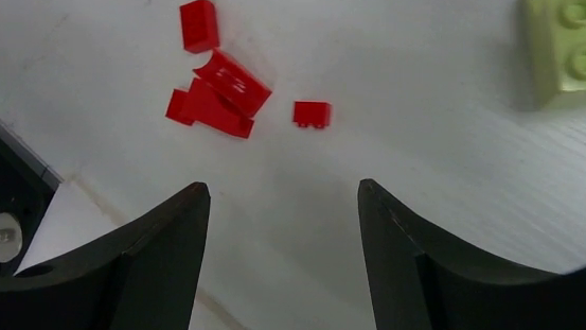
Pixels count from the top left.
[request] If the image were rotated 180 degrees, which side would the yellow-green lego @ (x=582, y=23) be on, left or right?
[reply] left
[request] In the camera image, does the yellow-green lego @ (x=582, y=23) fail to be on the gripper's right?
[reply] no
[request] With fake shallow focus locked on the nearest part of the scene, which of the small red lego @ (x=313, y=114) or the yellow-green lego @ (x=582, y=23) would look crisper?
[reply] the yellow-green lego
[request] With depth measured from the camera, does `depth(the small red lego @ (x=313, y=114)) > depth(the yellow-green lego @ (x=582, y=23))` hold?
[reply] yes
